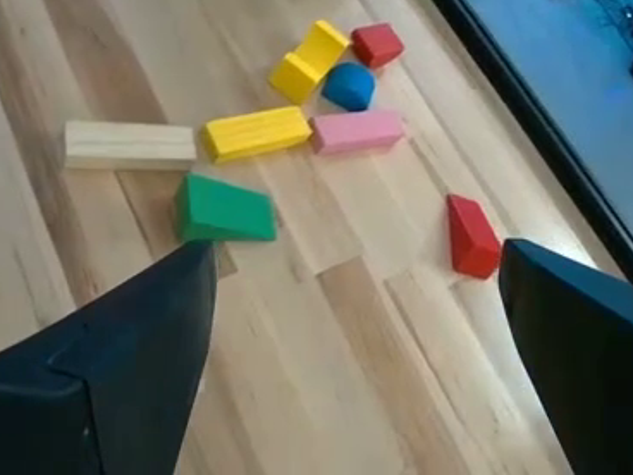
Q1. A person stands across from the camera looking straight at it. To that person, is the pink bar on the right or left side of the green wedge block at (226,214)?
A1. Left.

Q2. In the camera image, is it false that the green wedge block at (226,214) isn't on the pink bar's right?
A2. No.

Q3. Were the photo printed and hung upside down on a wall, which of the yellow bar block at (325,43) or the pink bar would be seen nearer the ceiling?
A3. The pink bar.

